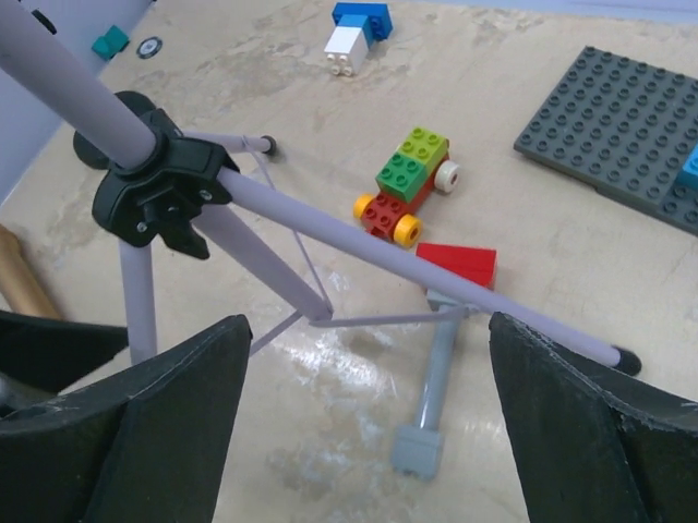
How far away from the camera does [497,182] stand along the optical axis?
1.402 feet

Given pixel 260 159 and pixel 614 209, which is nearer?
pixel 614 209

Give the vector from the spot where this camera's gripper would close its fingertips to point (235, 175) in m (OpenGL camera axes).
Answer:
(-0.052, 0.064, -0.053)

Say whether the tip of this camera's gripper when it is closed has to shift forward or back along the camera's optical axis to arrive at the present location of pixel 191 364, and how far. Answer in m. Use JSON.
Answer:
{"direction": "back", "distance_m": 0.044}

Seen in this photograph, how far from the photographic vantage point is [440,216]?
1.412ft

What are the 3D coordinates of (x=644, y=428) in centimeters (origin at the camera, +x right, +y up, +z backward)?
(4.1, -2.3, -6.3)

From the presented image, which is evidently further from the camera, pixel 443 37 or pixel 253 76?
pixel 253 76

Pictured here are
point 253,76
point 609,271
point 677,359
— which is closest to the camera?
point 677,359

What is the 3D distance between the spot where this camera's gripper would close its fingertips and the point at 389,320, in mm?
237

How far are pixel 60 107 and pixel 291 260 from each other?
0.990ft

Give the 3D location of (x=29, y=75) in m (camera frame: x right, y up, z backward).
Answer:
(-0.101, 0.059, -0.153)

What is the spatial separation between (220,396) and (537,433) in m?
0.077

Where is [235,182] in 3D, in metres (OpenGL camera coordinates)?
(-0.047, 0.033, -0.200)

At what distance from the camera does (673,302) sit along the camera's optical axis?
340mm

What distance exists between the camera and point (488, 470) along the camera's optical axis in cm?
33.2

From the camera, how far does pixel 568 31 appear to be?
476 millimetres

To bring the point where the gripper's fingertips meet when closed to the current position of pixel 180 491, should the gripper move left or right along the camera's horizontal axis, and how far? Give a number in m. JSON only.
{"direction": "left", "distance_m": 0.040}

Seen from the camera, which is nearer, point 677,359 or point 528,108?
point 677,359

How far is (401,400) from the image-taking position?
37.2cm

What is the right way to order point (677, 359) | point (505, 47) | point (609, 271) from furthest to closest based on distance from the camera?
point (505, 47) → point (609, 271) → point (677, 359)

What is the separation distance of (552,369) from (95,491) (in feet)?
0.273

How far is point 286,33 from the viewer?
608mm

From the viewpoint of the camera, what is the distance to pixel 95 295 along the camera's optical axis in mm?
516

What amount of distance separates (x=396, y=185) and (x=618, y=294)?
19.7cm

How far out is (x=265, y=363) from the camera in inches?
16.58

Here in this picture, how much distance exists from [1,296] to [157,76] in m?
0.336

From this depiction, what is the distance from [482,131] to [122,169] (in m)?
0.355
